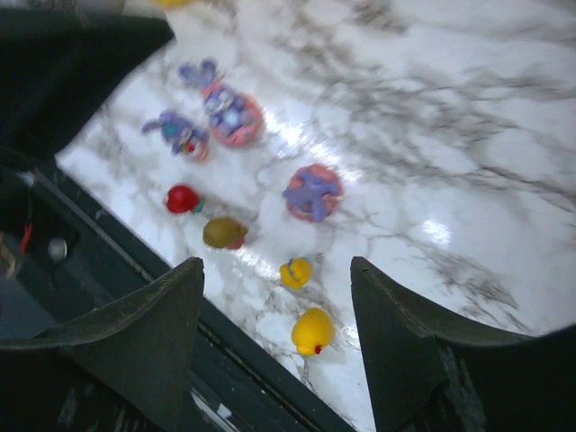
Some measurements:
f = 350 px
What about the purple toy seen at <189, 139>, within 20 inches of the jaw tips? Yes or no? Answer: Yes.
